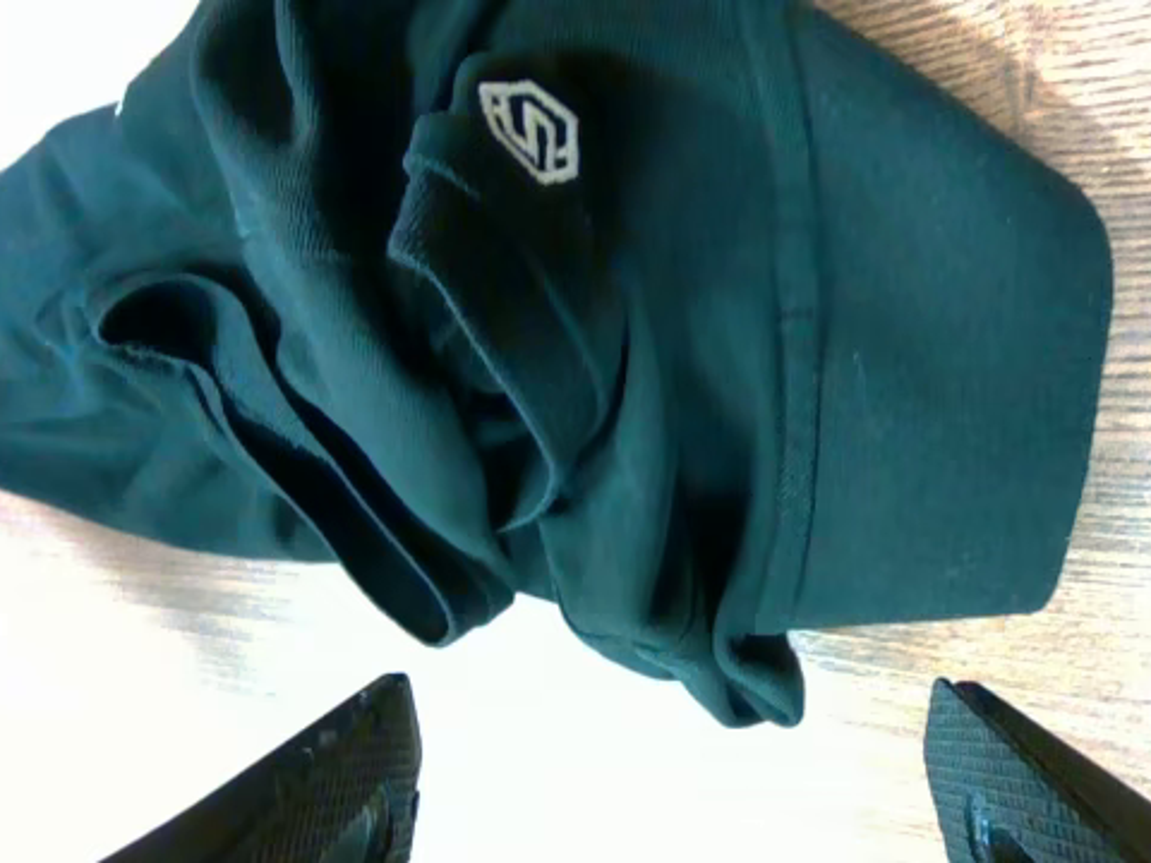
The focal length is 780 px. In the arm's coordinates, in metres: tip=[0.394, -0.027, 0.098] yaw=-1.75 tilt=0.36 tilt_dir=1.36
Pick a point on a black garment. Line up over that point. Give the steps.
Black garment: pixel (262, 348)
Where the gripper would land: (816, 468)
Error right in the image ≈ -0.152 m
Error up in the image ≈ 0.006 m
Image right, in the arm's axes = (cos(yaw), sin(yaw)) = (cos(-1.75), sin(-1.75)) = (-0.178, -0.984)
Image up, in the arm's axes = (-sin(yaw), cos(yaw)) = (0.984, -0.178)
Move = error right * image right + error up * image up = -0.152 * (-0.178, -0.984) + 0.006 * (0.984, -0.178) = (0.033, 0.148) m
Target = tip + move = (0.394, -0.027) + (0.033, 0.148) = (0.427, 0.121) m
Length of the move = sqrt(0.033^2 + 0.148^2) = 0.152 m
Lined up to begin with (within 0.02 m)? 0.152 >= 0.02, so no
